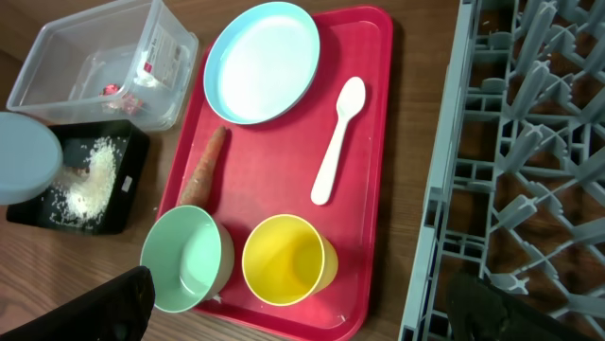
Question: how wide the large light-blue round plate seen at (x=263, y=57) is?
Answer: 18.8 centimetres, roughly.

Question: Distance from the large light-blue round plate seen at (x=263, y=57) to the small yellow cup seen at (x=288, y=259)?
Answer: I get 29.8 centimetres.

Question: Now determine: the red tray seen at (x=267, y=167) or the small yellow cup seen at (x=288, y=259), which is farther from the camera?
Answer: That's the red tray.

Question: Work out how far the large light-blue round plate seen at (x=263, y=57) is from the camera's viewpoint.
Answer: Somewhere near 46.0 centimetres.

